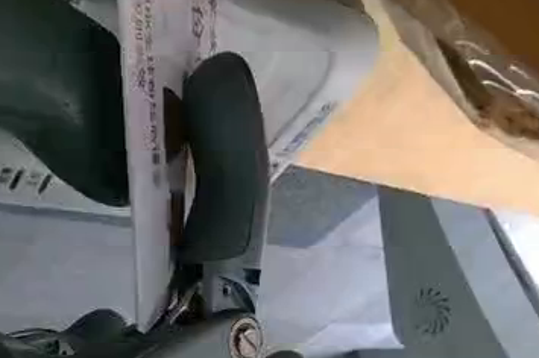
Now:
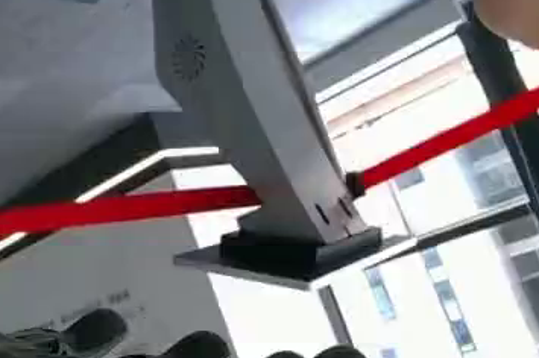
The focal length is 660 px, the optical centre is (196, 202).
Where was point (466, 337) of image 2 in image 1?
out of view
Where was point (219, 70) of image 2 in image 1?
[469, 326]
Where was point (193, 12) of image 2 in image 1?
[432, 263]
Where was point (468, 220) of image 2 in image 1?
out of view
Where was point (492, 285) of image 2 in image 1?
out of view
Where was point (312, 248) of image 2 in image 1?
out of view
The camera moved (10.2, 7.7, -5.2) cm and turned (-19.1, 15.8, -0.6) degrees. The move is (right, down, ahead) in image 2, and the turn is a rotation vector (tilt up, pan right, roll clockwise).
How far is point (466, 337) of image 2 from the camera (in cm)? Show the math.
Same point in image 1: out of view, so can't triangulate
Depth ≈ 347.8 cm
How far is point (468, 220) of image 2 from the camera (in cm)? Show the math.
Same point in image 1: out of view, so can't triangulate
Depth ≈ 340.6 cm
